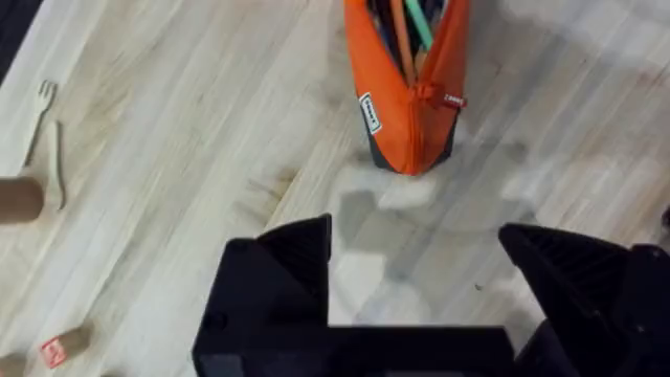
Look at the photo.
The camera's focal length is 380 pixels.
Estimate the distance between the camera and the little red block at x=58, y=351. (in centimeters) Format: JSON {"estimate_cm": 47.8}
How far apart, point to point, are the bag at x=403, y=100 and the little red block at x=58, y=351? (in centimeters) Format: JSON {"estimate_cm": 51.5}
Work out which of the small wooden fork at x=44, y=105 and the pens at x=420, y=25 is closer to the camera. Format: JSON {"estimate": "pens"}
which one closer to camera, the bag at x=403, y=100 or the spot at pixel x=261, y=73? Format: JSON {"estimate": "bag at x=403, y=100"}
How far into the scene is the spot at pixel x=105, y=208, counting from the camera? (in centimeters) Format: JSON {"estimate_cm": 47.1}
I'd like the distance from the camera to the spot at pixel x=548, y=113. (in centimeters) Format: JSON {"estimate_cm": 36.5}
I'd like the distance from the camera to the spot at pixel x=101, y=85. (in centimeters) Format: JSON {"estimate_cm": 46.1}
